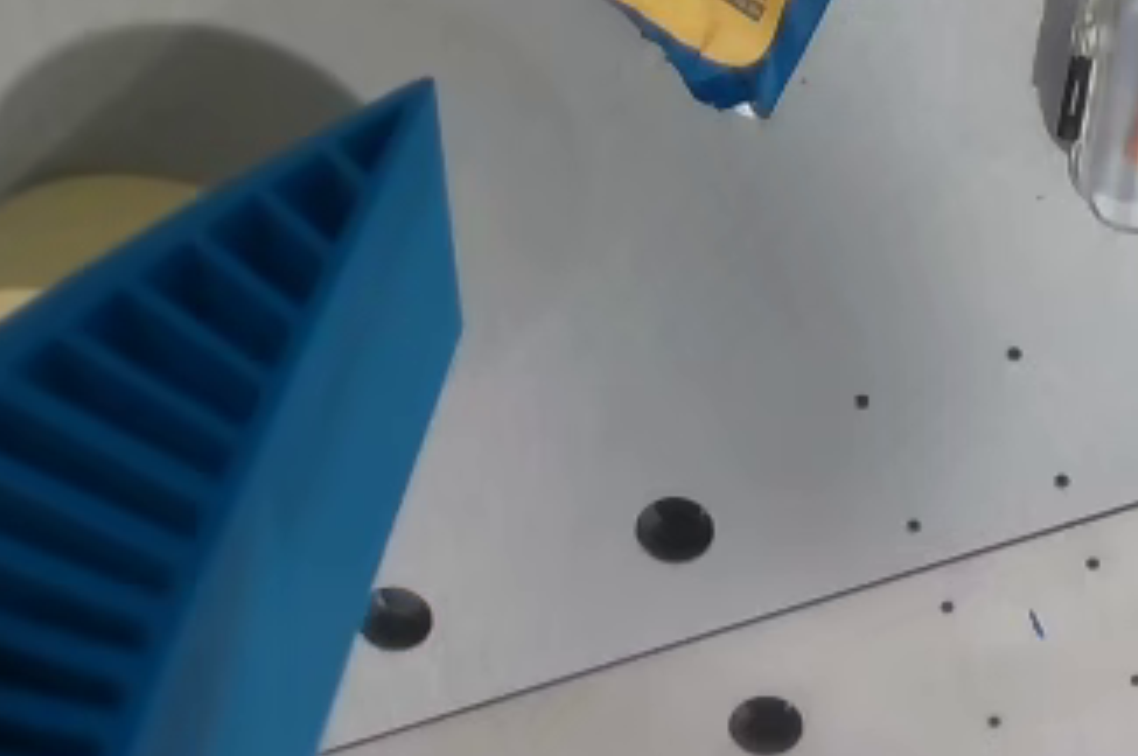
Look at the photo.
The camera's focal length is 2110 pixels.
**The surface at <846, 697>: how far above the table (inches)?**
0 inches

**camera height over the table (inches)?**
16 inches

